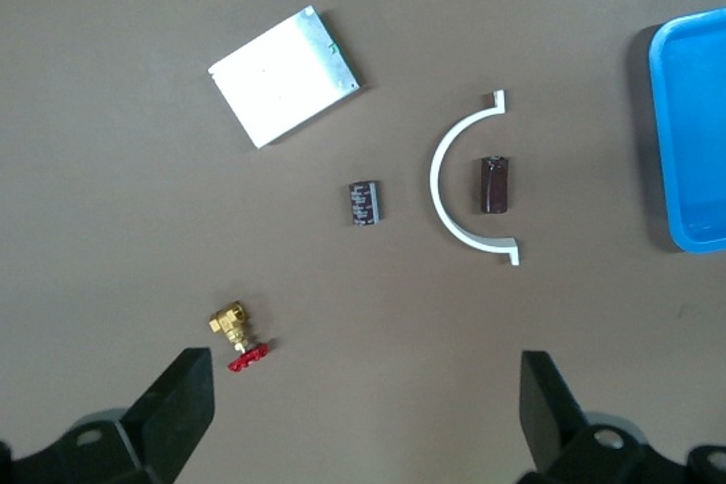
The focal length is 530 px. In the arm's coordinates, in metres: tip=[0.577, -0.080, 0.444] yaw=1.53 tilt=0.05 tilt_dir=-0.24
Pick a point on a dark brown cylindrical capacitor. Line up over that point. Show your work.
Dark brown cylindrical capacitor: pixel (495, 168)
Spot straight below the gripper: (394, 180)
Offset right in the image ≈ 0.112 m
Offset up in the image ≈ 0.016 m
Image right, in the arm's axes = (cos(yaw), sin(yaw)) = (cos(1.53), sin(1.53)) = (0.041, 0.999)
Image up, in the arm's axes = (-sin(yaw), cos(yaw)) = (-0.999, 0.041)
Move = offset right × image right + offset up × image up = 0.112 × (0.041, 0.999) + 0.016 × (-0.999, 0.041) = (-0.011, 0.113) m
Goal = tip + move = (0.577, -0.080) + (-0.011, 0.113) = (0.566, 0.033) m
Length of the move = √((-0.011)² + 0.113²) = 0.114 m
Lined up to begin with (within 0.02 m)? 0.114 ≥ 0.02, so no
